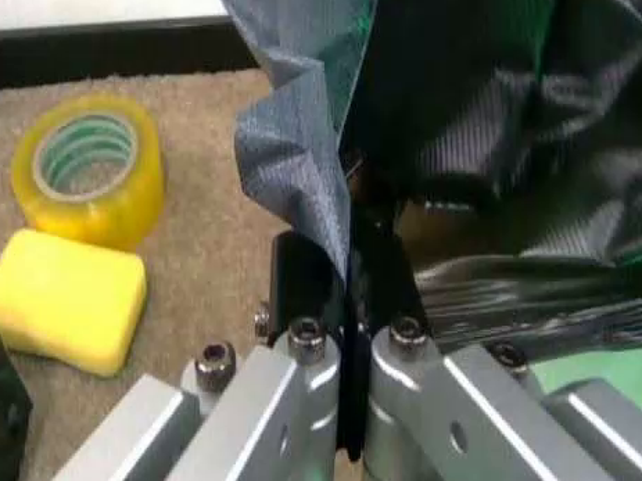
Not the length, the width: how wide is the yellow tape roll? No need to be exact. Tell me briefly. Answer: Roughly 13 centimetres.
In this image, which is closer: the yellow tape roll or the yellow sponge? Answer in a sentence. Answer: The yellow sponge is nearer the lens.
